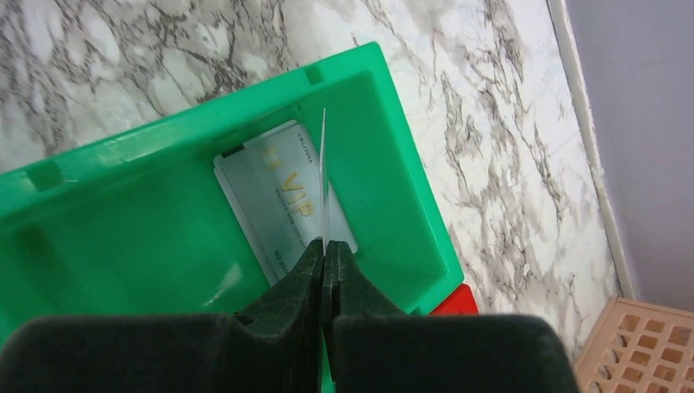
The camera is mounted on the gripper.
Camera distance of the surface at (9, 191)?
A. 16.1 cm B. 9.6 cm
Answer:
B. 9.6 cm
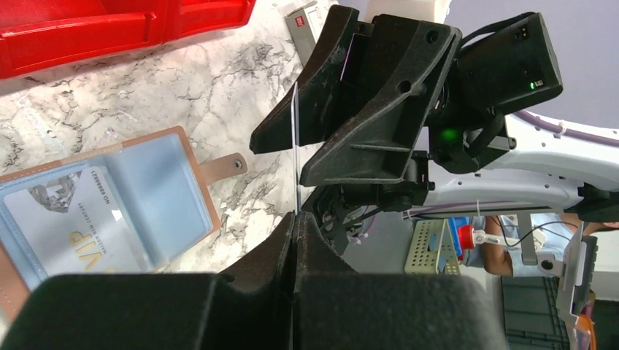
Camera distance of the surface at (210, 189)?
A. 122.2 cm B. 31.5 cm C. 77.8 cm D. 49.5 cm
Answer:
B. 31.5 cm
